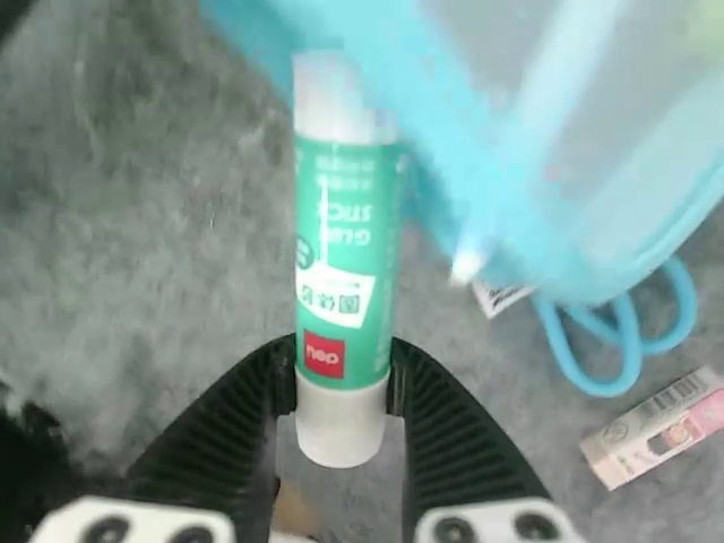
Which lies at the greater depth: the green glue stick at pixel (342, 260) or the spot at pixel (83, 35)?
the spot at pixel (83, 35)
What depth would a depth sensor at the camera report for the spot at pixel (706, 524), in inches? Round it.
~10 inches
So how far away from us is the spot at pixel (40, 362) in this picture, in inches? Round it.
~8 inches
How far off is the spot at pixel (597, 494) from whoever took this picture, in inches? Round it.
~9 inches
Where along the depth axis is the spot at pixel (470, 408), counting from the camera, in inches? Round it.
~4 inches
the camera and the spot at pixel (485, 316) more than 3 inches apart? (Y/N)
Y
